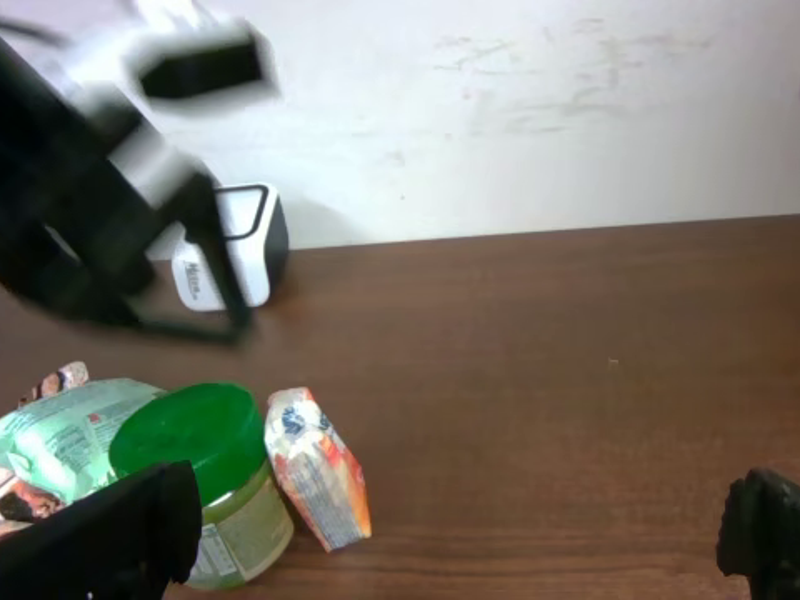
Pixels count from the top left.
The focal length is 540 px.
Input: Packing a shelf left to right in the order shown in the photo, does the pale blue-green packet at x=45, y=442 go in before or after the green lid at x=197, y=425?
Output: before
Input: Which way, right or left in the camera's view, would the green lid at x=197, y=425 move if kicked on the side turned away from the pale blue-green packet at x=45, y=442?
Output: left
